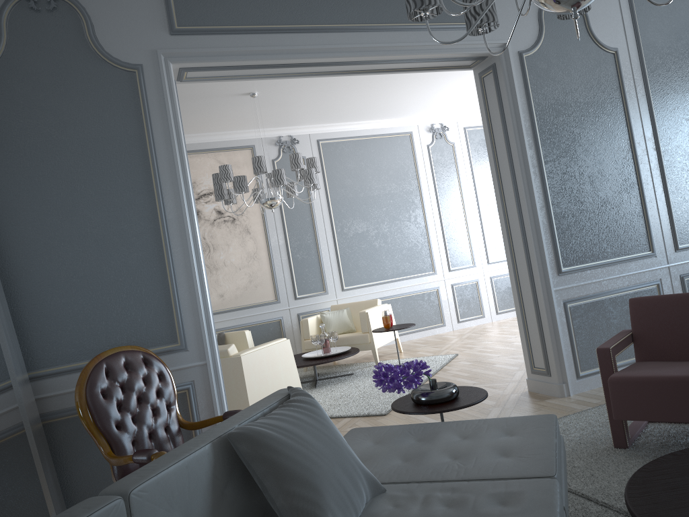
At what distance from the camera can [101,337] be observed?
281 cm

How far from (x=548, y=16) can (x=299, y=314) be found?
4.19 metres

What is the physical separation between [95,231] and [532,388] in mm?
2840

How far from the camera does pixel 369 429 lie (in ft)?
7.66

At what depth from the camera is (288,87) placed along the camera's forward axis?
5514 millimetres

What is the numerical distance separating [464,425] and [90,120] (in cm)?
221

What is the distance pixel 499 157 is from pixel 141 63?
7.41ft

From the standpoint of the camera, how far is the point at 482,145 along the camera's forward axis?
7.96 metres

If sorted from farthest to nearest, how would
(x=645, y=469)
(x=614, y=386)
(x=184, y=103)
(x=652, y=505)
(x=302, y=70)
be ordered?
1. (x=184, y=103)
2. (x=302, y=70)
3. (x=614, y=386)
4. (x=645, y=469)
5. (x=652, y=505)

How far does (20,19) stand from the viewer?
2.82m

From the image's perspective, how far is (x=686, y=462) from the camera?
73.0 inches

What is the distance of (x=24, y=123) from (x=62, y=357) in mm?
1100

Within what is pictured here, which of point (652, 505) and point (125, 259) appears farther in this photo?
point (125, 259)

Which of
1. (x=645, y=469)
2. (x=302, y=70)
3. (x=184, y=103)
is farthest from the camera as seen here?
(x=184, y=103)

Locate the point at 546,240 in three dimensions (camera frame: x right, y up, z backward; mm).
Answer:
(1260, 46, -3731)

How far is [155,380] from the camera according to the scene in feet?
8.82

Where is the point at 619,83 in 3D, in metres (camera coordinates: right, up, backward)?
(1.87, 1.12, -4.05)

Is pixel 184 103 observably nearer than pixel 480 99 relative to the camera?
No

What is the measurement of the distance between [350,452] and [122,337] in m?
1.65

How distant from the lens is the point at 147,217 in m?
2.93

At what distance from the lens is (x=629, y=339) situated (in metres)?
2.90

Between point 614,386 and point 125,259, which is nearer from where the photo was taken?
point 614,386

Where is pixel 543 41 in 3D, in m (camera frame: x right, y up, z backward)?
(1.29, 1.34, -3.86)
